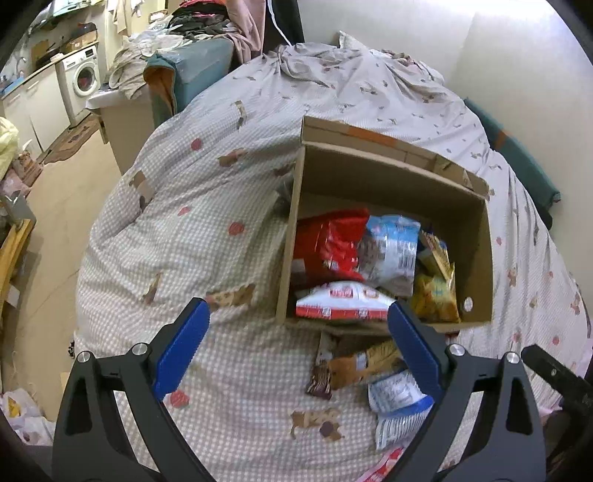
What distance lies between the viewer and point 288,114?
0.47 meters

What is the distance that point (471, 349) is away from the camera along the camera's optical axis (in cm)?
25.6

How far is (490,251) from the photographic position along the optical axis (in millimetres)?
231

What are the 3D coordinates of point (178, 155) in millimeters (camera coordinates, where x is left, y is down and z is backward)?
(201, -144, -332)

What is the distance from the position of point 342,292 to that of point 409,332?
0.11m

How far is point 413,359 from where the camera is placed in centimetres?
7.6

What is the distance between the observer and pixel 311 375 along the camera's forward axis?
222 mm

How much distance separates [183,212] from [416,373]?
1.114 ft

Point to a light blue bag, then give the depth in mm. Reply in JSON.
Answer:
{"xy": [392, 245], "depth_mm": 245}

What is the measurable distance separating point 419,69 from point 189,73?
1392 mm

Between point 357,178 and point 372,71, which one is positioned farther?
point 372,71

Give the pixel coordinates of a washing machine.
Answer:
(85, 80)

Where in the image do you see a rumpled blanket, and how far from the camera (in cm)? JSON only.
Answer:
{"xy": [334, 63], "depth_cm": 83.5}

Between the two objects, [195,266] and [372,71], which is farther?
[372,71]

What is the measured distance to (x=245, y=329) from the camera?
0.24 m

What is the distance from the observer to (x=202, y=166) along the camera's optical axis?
342 mm

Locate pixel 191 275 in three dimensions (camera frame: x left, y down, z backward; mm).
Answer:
(132, 44, -263)

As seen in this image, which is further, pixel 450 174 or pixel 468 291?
pixel 450 174

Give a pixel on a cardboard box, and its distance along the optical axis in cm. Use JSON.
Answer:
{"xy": [481, 259], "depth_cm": 24.7}

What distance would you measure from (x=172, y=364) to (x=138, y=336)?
19.7 centimetres

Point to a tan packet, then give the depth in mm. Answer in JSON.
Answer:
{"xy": [364, 366], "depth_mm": 208}

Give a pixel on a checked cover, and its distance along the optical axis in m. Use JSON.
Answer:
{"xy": [177, 240], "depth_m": 0.281}

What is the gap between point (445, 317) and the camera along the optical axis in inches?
9.72
